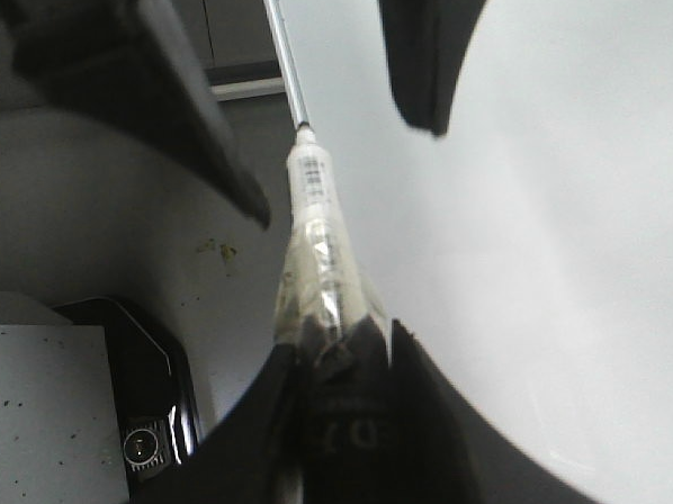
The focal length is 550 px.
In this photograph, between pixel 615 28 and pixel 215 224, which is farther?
pixel 215 224

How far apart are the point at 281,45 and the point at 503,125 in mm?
213

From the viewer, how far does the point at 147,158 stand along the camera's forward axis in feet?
3.570

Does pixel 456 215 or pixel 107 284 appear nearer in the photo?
pixel 456 215

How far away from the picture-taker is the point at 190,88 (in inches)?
4.33

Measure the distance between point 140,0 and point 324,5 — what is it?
0.367m

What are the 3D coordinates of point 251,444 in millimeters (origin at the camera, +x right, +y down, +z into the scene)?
(-11, 26, 76)

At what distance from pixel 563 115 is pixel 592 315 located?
11.0 cm

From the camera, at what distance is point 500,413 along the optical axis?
1.021 feet

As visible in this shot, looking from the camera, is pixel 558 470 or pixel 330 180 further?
pixel 558 470

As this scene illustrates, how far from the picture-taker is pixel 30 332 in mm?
648

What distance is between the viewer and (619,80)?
296 mm

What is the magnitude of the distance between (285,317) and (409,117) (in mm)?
70

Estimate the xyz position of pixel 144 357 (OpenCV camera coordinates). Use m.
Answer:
(-0.301, 0.165, 0.882)

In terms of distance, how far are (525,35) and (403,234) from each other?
14.0 cm

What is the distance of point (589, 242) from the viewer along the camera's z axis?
0.287 metres

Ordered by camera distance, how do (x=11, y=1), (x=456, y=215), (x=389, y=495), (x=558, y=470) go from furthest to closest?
1. (x=456, y=215)
2. (x=558, y=470)
3. (x=11, y=1)
4. (x=389, y=495)

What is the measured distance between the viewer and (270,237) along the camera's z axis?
41.71 inches

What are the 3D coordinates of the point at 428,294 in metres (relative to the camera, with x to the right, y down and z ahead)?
(0.058, 0.027, 0.349)

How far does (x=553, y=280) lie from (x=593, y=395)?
0.060 m

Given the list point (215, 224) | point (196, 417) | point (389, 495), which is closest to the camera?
point (389, 495)

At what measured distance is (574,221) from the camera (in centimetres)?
29.2

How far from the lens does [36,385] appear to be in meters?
0.631
